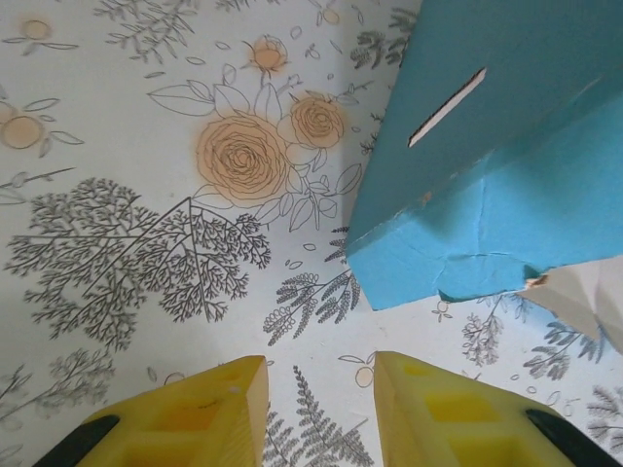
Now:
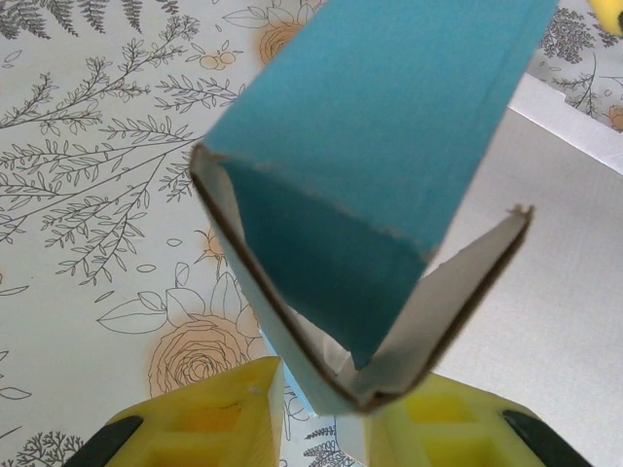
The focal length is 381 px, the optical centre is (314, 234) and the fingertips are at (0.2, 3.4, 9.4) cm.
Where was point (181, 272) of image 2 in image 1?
[228, 73]
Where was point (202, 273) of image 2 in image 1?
[248, 79]
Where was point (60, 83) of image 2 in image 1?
out of view
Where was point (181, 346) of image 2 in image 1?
[227, 135]
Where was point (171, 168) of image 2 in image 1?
out of view
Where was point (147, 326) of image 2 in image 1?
[196, 111]
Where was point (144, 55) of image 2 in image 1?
out of view
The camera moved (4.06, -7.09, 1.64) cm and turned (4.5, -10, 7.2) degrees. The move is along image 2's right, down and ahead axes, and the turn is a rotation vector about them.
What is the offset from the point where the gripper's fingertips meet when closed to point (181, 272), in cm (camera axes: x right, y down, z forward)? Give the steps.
Same point in image 1: (228, 73)
Lens distortion: small
Corrected for the turn = (228, 73) rotated by (-4.5, 10, -7.2) degrees = (281, 118)
Shift in y = 118 - 272 = -154 px
Pixels from centre = 118 - 234 = -116 px
Depth = (focal length × move down - pixels from centre × move ahead) / shift = (381 × (-7.09) - (-116) × 1.64) / (-154) = (-2701.29 - (-190.24)) / (-154) = -2511.05 / (-154) = 16.3 cm
Right of the camera = (x - centre x) × depth / focal length = (181 - 314) × 16.3 / 381 = -5.7 cm
Down from the camera = (y - centre y) × depth / focal length = (272 - 234) × 16.3 / 381 = 1.6 cm
From the fingertips = (right, down, depth) - fingertips = (-5.7, 1.6, 16.3) - (0.2, 3.4, 9.4) = (-5.9, -1.8, 6.9) cm
Between the fingers? no
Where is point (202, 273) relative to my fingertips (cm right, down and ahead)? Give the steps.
Same point in image 1: (248, 79)
Lens distortion: small
Corrected for the turn = (248, 79) rotated by (-4.5, 10, -7.2) degrees = (300, 120)
Shift in y = 120 - 273 = -153 px
Pixels from centre = 120 - 234 = -114 px
Depth = (focal length × move down - pixels from centre × move ahead) / shift = (381 × (-7.09) - (-114) × 1.64) / (-153) = (-2701.29 - (-186.96)) / (-153) = -2514.33 / (-153) = 16.4 cm
Right of the camera = (x - centre x) × depth / focal length = (202 - 314) × 16.4 / 381 = -4.8 cm
Down from the camera = (y - centre y) × depth / focal length = (273 - 234) × 16.4 / 381 = 1.7 cm
From the fingertips = (right, down, depth) - fingertips = (-4.8, 1.7, 16.4) - (0.2, 3.4, 9.4) = (-5.0, -1.7, 7.0) cm
Between the fingers? no
